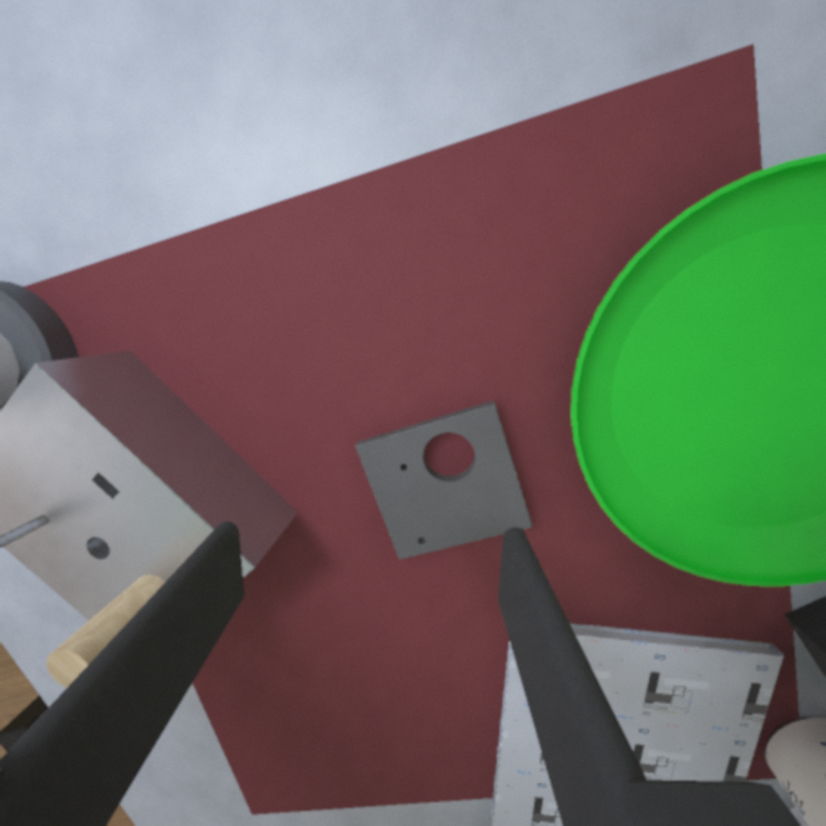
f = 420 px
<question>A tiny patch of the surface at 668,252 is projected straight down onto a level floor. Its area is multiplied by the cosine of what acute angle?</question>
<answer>About 27°</answer>
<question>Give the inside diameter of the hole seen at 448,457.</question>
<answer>About 2.9 cm</answer>
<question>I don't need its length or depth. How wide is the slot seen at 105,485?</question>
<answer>About 0.6 cm</answer>
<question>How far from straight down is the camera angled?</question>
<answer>About 16°</answer>
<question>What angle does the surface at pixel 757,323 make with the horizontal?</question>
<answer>About 0°</answer>
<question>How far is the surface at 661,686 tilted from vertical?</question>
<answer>About 90°</answer>
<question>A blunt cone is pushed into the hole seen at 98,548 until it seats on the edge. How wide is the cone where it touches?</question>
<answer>About 1.3 cm</answer>
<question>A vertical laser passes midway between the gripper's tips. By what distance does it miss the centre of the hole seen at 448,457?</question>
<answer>About 2.4 cm</answer>
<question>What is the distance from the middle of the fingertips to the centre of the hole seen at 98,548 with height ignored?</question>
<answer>About 16.7 cm</answer>
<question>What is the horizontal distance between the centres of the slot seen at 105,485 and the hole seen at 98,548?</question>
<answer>About 3.6 cm</answer>
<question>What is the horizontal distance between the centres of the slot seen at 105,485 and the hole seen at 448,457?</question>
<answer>About 16.4 cm</answer>
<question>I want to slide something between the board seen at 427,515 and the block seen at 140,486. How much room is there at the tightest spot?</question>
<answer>About 5.3 cm</answer>
